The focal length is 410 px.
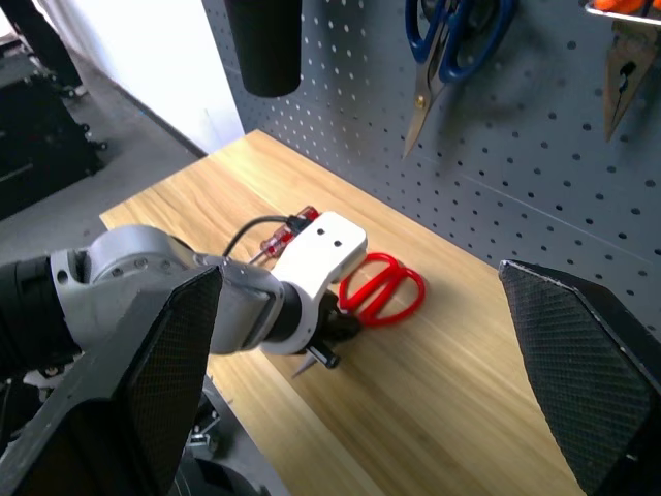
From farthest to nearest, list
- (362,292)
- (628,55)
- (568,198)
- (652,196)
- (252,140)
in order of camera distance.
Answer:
(252,140), (362,292), (568,198), (652,196), (628,55)

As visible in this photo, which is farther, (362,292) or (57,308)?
(362,292)

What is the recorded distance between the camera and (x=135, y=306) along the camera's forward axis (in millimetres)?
74

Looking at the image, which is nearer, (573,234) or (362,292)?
(573,234)

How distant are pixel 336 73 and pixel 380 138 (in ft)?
0.283

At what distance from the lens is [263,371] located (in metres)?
0.396

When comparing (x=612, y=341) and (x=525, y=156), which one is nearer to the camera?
(x=612, y=341)

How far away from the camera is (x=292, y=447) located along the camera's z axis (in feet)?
1.129

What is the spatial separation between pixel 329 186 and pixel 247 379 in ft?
0.953

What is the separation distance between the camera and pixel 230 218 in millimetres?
562

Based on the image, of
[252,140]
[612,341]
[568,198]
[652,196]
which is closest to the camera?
[612,341]

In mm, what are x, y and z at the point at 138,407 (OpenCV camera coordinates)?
(-28, 24, 61)

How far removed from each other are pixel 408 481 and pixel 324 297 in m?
0.158

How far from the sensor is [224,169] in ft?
2.127

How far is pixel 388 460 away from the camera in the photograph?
32.4 cm

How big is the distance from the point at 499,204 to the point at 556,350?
0.327m

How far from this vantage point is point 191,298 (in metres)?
0.083

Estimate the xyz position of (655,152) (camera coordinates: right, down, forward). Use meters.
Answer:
(0.202, -0.058, 0.245)

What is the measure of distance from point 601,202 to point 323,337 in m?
0.249

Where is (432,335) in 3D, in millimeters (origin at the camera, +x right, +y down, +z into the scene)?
(102, 84, 388)

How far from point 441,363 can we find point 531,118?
0.218 metres

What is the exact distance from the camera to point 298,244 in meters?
0.359

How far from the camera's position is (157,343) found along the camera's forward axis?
0.067 m
